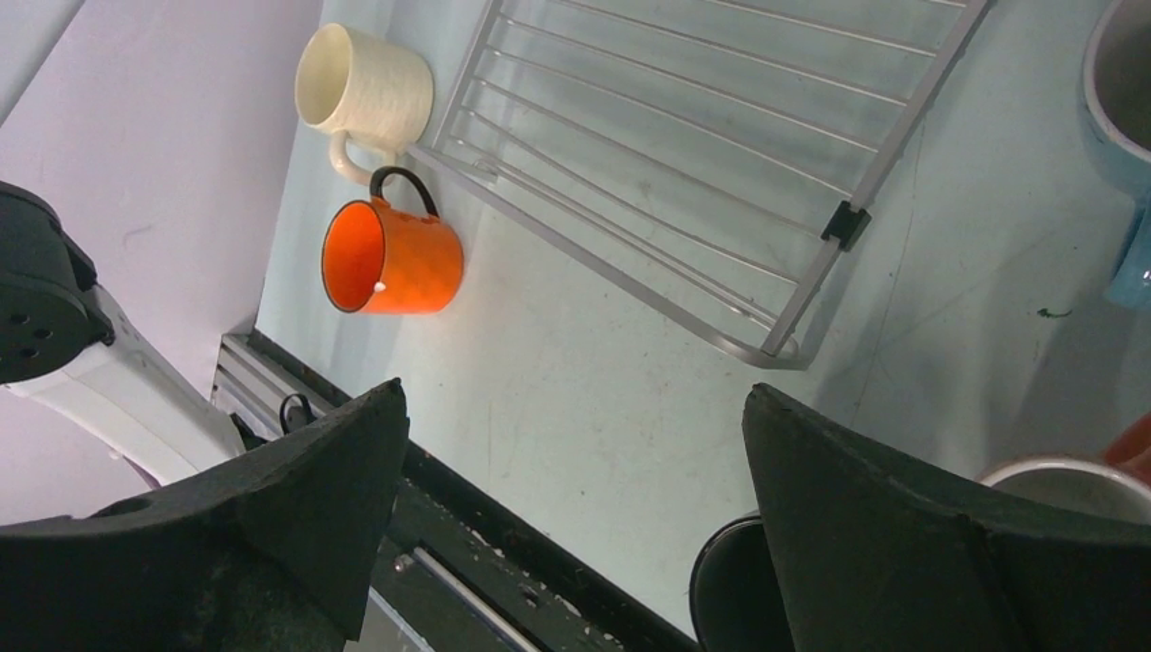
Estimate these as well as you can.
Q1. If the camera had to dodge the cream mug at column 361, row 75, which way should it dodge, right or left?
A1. right

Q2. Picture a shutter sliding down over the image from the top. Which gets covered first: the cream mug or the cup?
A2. the cream mug

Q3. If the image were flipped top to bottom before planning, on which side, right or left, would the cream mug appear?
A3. left

